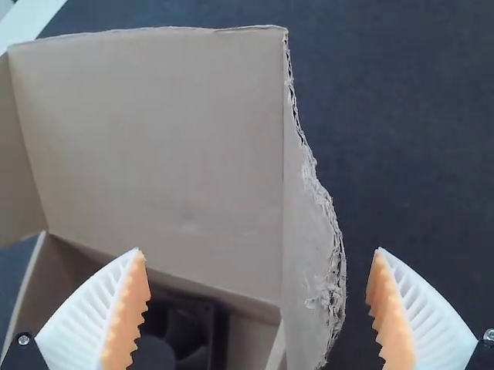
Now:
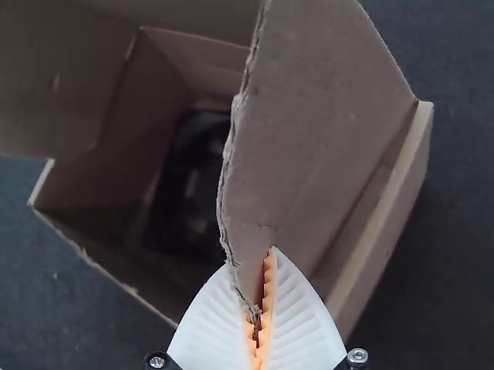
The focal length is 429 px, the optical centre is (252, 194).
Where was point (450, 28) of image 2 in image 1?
[364, 188]
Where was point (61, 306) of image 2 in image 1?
out of view
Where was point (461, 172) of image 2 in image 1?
[358, 345]
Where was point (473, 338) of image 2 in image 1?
out of view
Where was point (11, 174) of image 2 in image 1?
out of view
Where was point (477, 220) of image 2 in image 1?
out of view
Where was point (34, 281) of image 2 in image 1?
out of view
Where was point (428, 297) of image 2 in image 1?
out of view
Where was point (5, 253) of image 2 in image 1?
out of view
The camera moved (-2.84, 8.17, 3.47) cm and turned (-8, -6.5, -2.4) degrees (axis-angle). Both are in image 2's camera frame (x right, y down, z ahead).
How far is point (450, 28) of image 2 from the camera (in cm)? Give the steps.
Match in image 1: (364, 188)
Lens distortion: too large to triangulate
Estimated depth ~ 26.3 cm
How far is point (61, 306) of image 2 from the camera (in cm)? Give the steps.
Match in image 1: out of view, so can't triangulate
Estimated depth ~ 28.7 cm
